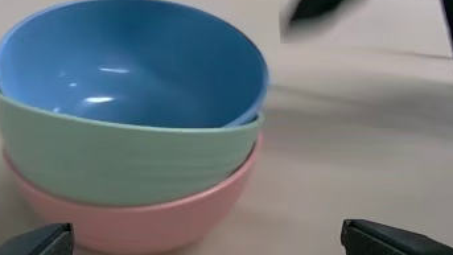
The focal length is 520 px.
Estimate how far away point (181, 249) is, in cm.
27.6
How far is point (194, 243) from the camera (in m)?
0.279
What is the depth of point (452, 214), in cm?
29.8
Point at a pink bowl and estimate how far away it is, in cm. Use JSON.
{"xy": [134, 221], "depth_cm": 22.6}
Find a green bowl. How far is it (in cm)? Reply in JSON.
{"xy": [123, 156], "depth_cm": 20.7}
